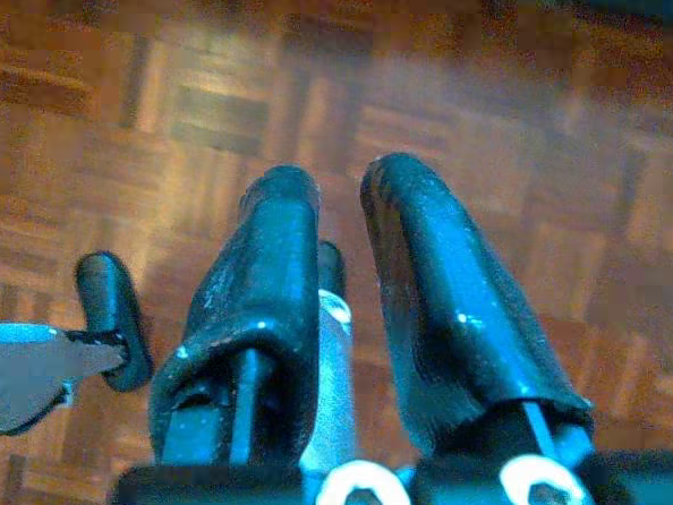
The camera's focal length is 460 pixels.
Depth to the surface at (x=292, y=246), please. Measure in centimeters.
6.4
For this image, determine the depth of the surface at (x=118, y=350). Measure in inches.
22.4
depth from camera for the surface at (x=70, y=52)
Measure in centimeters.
63.1
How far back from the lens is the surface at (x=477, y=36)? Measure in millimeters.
631
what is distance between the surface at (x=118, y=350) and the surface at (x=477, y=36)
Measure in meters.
0.639
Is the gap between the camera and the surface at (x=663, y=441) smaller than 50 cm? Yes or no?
No
